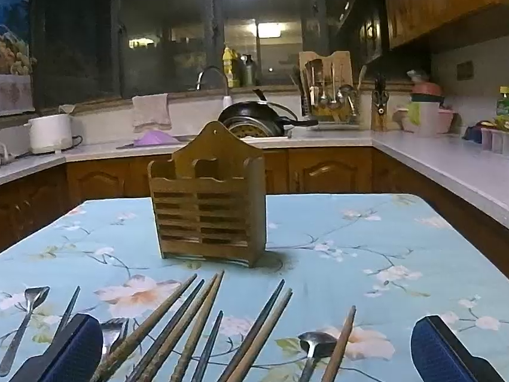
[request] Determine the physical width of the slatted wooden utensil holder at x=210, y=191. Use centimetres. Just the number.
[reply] 15.5
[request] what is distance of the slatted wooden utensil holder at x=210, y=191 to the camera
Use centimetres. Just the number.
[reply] 46.2
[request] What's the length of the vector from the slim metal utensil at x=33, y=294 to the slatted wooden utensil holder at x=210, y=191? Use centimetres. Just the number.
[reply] 26.6
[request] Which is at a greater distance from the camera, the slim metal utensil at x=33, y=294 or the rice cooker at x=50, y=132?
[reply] rice cooker
